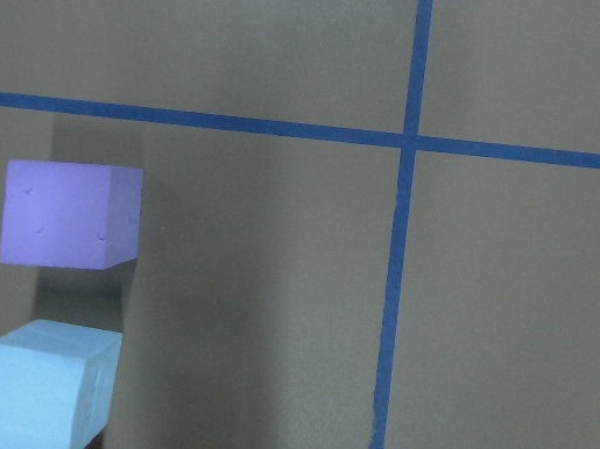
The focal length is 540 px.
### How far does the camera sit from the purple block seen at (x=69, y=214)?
0.302m.

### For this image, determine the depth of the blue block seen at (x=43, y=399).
0.284m.

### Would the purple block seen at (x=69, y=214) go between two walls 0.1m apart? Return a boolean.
True

